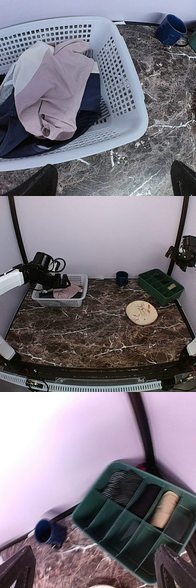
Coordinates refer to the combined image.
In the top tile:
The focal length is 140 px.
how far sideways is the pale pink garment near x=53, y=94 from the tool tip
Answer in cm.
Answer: Roughly 10.0 centimetres left for the pale pink garment near x=53, y=94.
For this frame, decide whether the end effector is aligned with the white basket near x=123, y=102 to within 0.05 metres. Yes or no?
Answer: yes
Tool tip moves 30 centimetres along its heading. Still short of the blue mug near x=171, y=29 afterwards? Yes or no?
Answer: yes
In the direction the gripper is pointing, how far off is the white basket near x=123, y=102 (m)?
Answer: Roughly 0.188 metres ahead of the tips.
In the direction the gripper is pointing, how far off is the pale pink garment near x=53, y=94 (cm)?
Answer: 14.6 centimetres forward.
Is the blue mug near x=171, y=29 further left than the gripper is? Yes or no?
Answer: no
